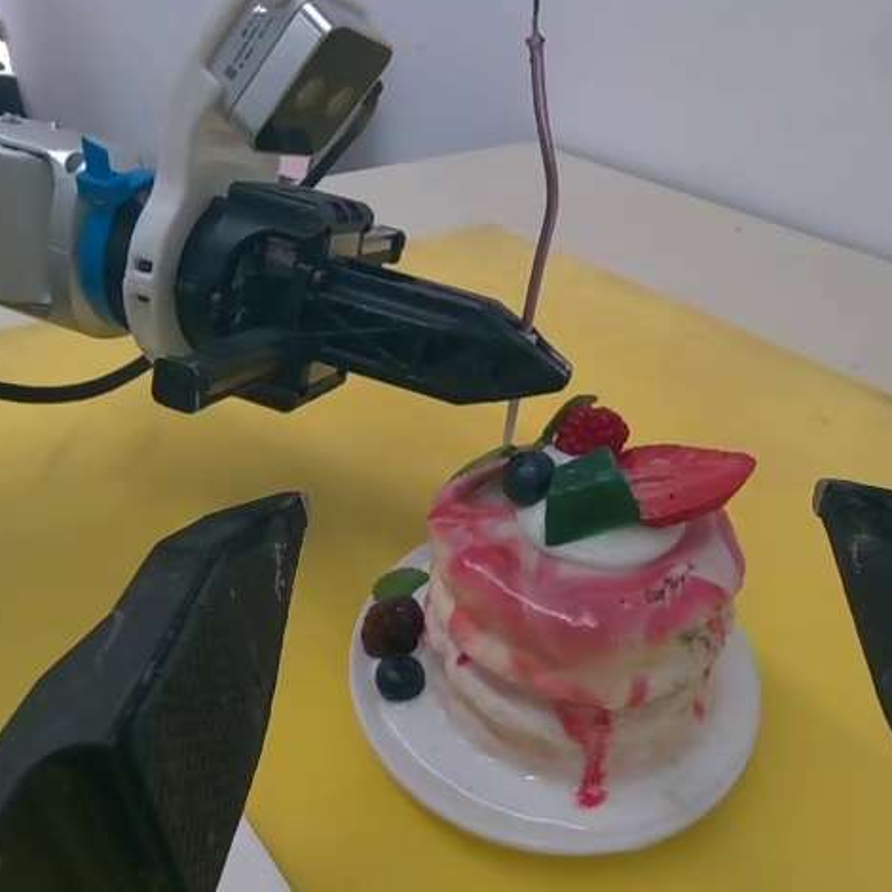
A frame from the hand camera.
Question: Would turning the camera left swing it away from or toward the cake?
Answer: away from

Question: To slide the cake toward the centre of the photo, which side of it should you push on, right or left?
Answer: right

